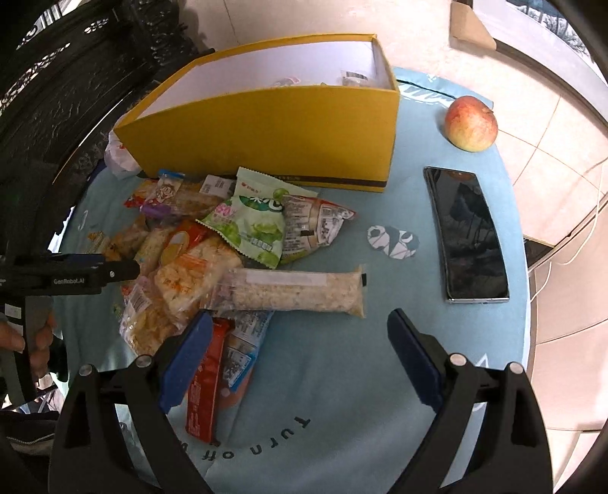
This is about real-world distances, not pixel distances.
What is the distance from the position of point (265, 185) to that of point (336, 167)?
7.7 cm

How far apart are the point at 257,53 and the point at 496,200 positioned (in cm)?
41.5

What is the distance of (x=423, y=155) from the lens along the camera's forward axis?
0.832ft

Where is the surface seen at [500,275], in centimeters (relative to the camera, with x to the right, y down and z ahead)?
(19.2, 2.6, 16.5)

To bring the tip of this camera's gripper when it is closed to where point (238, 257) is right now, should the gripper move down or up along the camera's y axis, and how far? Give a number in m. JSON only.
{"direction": "up", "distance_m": 0.029}

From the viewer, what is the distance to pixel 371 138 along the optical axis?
17.5 cm

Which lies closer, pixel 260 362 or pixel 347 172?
pixel 260 362

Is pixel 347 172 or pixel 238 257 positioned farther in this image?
pixel 347 172

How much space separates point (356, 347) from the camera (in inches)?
6.79

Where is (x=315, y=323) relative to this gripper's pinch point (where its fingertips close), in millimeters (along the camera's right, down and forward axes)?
(10, 25, 58)

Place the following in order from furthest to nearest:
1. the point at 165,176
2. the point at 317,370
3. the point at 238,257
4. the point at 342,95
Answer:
the point at 165,176 → the point at 238,257 → the point at 317,370 → the point at 342,95

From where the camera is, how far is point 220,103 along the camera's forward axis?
16.5 centimetres

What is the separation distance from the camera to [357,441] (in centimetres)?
13.5

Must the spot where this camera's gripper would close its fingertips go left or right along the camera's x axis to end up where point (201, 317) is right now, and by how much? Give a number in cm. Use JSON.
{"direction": "left", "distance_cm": 4.6}

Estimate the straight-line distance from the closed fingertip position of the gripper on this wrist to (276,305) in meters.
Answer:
0.05

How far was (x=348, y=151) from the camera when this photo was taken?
0.639 ft

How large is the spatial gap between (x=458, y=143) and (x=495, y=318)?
0.23 m

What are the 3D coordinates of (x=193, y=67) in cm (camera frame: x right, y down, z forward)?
(-19.7, -33.3, 30.1)

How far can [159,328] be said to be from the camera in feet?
0.56

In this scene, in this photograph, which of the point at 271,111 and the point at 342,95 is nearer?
the point at 342,95

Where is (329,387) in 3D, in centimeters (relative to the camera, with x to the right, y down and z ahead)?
(2.2, 11.0, 16.1)

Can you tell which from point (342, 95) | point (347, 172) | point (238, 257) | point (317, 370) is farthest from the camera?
point (347, 172)

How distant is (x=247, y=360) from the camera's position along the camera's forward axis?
16.5 centimetres

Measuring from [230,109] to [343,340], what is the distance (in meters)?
0.22

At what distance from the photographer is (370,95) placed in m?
0.14

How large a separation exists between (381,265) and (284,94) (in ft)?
0.54

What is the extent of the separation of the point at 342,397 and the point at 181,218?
23.5 centimetres
